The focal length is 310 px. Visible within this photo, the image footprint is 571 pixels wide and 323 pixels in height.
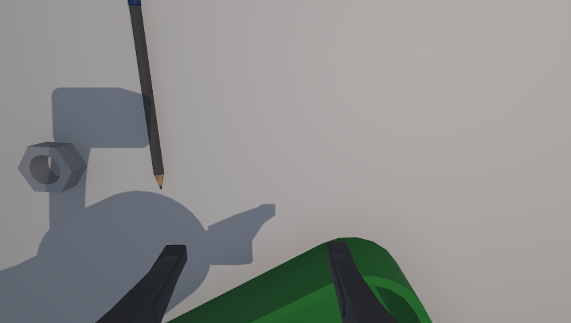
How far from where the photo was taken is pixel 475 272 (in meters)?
0.249

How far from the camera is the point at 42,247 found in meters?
0.246

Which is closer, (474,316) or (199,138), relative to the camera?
(199,138)

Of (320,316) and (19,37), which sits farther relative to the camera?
(320,316)

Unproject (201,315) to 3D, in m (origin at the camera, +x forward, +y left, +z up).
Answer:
(0.243, 0.065, -0.120)

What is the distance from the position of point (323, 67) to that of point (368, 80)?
3.2cm

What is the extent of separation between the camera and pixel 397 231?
241 mm

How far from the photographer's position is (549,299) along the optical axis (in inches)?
10.04

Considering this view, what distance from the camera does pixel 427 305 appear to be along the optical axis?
0.844 ft

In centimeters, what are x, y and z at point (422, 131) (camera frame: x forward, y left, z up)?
(22.2, -9.8, 2.1)

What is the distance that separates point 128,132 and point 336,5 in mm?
168

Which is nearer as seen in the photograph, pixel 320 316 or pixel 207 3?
pixel 207 3

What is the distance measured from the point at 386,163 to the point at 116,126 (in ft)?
0.643

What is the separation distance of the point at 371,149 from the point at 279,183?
0.234 ft

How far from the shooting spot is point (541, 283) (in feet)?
0.825

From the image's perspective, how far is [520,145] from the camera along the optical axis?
0.224m

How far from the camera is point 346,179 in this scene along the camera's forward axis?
9.08 inches

